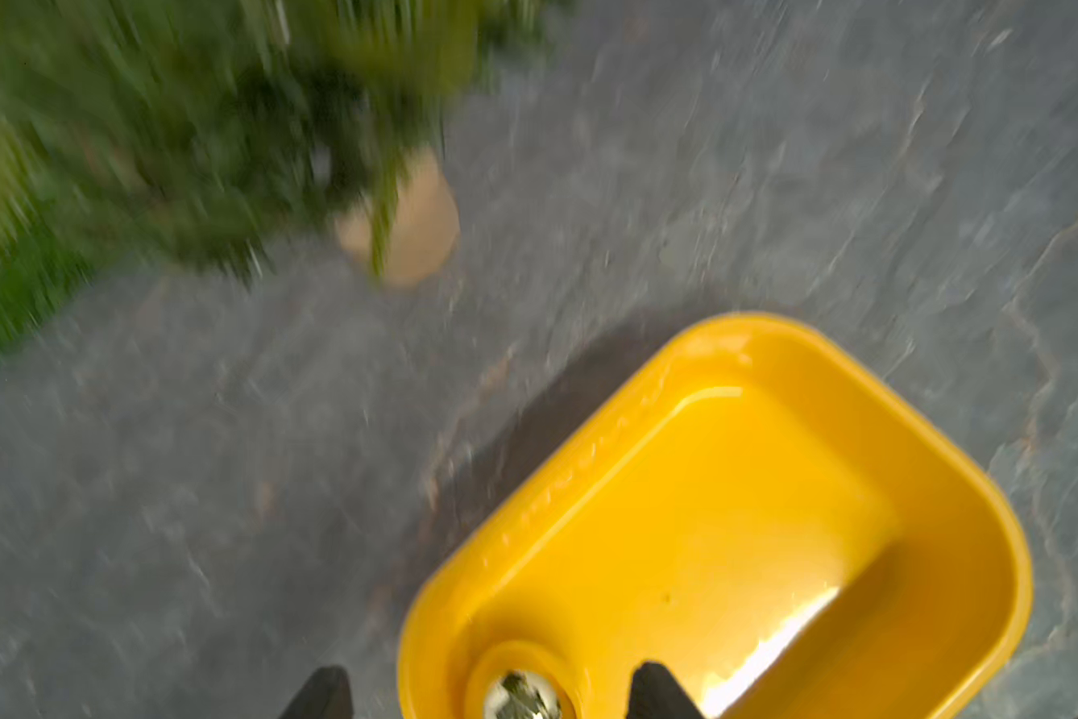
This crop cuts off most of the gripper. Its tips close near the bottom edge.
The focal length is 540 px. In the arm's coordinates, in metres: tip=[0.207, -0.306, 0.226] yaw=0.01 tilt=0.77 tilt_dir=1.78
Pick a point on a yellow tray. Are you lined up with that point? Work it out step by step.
Yellow tray: pixel (1002, 586)
Where the gripper would land if it went straight down: (551, 603)
Gap right in the image ≈ 0.177 m
Gap up in the image ≈ 0.011 m
Image right, in the arm's axes = (cos(yaw), sin(yaw)) = (cos(0.01), sin(0.01)) = (1.000, 0.010)
Image up, in the arm's axes = (-sin(yaw), cos(yaw)) = (-0.010, 1.000)
Move = gap right · image right + gap up · image up = 0.177 · (1.000, 0.010) + 0.011 · (-0.010, 1.000) = (0.177, 0.013) m
Target = tip + move = (0.207, -0.306) + (0.177, 0.013) = (0.384, -0.293) m
Length of the move = √(0.177² + 0.013²) = 0.177 m
Lined up (within 0.02 m)? 0.177 ≥ 0.02, so no
